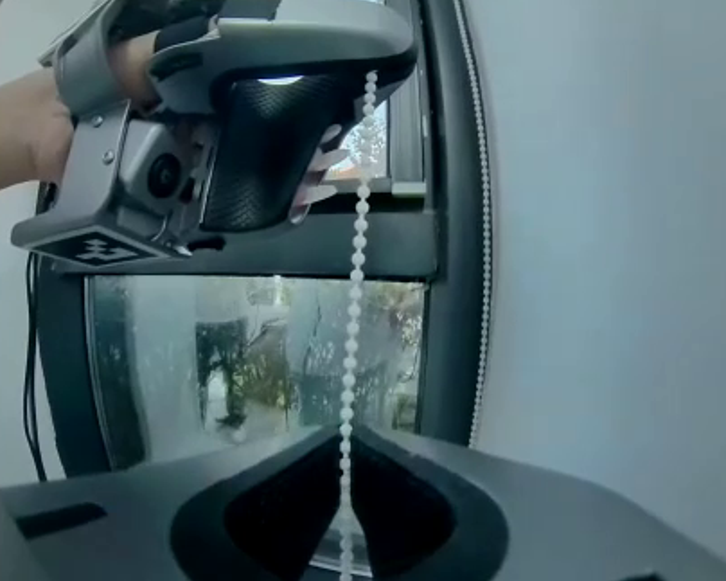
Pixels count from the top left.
<question>Estimate the real-world distance between point x=173, y=168 and point x=313, y=157.</question>
<answer>6.4 cm</answer>
<question>Depth of point x=173, y=168 from the viewer?</question>
<answer>10.0 cm</answer>
<question>does point x=412, y=240 sit closer to the lens than point x=155, y=184 does
Yes or no?</question>
<answer>no</answer>
